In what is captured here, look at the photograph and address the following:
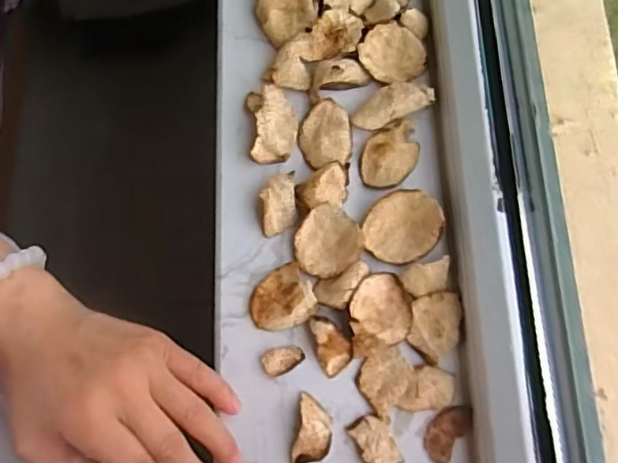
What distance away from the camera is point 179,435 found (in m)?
0.323

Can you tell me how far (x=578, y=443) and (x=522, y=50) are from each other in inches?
9.82

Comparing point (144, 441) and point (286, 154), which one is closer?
point (144, 441)

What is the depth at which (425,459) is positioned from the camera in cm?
36.6

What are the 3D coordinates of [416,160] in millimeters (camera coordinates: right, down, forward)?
(73, -49, 412)

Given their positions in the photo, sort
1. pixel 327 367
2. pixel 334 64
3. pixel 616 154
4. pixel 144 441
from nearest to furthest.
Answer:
pixel 144 441, pixel 327 367, pixel 334 64, pixel 616 154

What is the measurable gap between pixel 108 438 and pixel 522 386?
22.8cm

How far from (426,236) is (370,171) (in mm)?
57

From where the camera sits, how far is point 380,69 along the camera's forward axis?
42.6cm

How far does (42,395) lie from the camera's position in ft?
1.013

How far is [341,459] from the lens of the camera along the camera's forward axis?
1.189 feet

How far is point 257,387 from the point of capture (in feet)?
1.197

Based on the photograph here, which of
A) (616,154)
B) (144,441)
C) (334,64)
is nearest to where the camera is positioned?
(144,441)

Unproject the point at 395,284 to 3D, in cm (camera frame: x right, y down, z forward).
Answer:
(5.4, 3.3, 38.4)

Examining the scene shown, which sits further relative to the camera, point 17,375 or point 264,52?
point 264,52

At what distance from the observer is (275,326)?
0.373 metres

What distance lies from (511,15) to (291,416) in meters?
0.304

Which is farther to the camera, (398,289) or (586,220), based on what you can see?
(586,220)

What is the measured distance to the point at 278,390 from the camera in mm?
365

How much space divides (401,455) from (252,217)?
171 millimetres

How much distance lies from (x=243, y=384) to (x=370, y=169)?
6.40 inches

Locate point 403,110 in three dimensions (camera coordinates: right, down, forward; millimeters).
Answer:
(64, -84, 407)

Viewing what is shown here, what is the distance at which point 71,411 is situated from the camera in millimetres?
299
